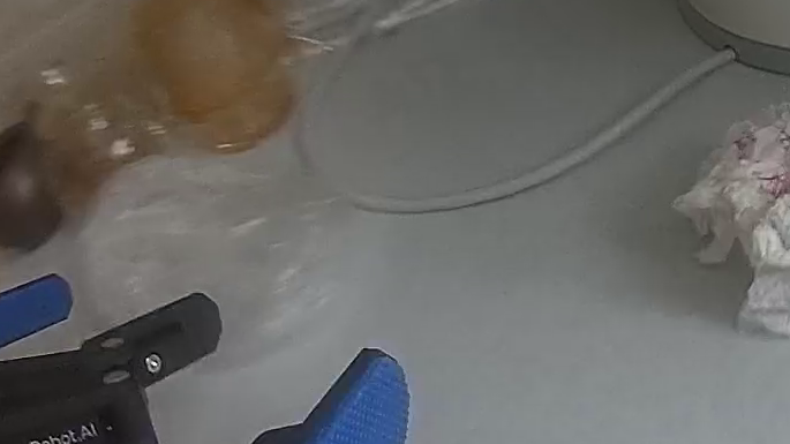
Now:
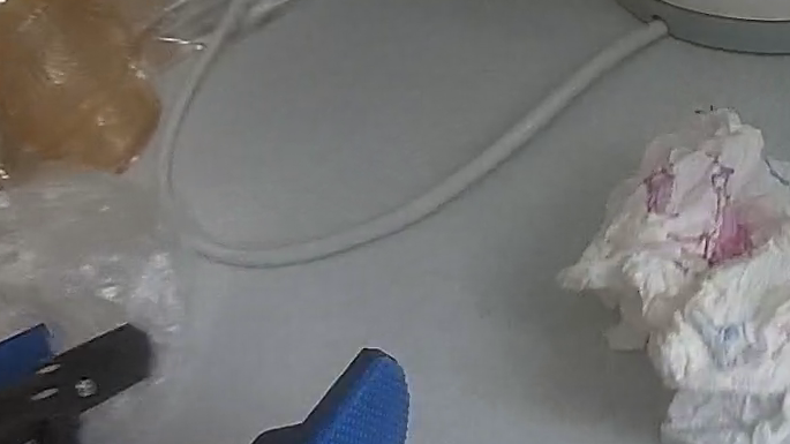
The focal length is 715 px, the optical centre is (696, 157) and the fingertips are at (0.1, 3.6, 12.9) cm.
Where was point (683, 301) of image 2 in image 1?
[763, 212]
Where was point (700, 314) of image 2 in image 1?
[775, 217]
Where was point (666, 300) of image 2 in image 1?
[751, 212]
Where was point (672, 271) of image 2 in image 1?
[755, 195]
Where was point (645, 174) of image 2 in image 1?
[733, 140]
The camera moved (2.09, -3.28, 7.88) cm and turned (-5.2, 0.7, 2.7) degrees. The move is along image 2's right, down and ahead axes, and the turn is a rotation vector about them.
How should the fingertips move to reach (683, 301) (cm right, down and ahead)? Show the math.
Same point in image 1: (763, 212)
Lens distortion: small
Corrected for the turn = (763, 212) rotated by (5.2, -0.7, -2.7) degrees = (755, 144)
Parallax in y = 144 - 301 = -157 px
Pixels from centre = 144 - 157 = -13 px
Depth = (focal length · move down - pixels from centre · move ahead) / parallax = (715 · (-3.28) - (-13) · 7.88) / (-157) = (-2345.2 - (-102.44)) / (-157) = -2242.76 / (-157) = 14.3 cm
Right of the camera = (x - centre x) · depth / focal length = (683 - 696) · 14.3 / 715 = -0.3 cm
Down from the camera = (y - centre y) · depth / focal length = (301 - 157) · 14.3 / 715 = 2.9 cm
Offset = (right, down, depth) - fingertips = (-0.3, 2.9, 14.3) - (0.1, 3.6, 12.9) = (-0.4, -0.7, 1.4) cm
Between the fingers? no
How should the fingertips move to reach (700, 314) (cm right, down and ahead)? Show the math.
Same point in image 1: (775, 217)
Lens distortion: small
Corrected for the turn = (775, 217) rotated by (5.2, -0.7, -2.7) degrees = (767, 148)
Parallax in y = 148 - 314 = -166 px
Pixels from centre = 148 - 157 = -9 px
Depth = (focal length · move down - pixels from centre · move ahead) / parallax = (715 · (-3.28) - (-9) · 7.88) / (-166) = (-2345.2 - (-70.92)) / (-166) = -2274.28 / (-166) = 13.7 cm
Right of the camera = (x - centre x) · depth / focal length = (700 - 696) · 13.7 / 715 = 0.1 cm
Down from the camera = (y - centre y) · depth / focal length = (314 - 157) · 13.7 / 715 = 3.0 cm
Offset = (right, down, depth) - fingertips = (0.1, 3.0, 13.7) - (0.1, 3.6, 12.9) = (0.0, -0.6, 0.8) cm
Between the fingers? maybe
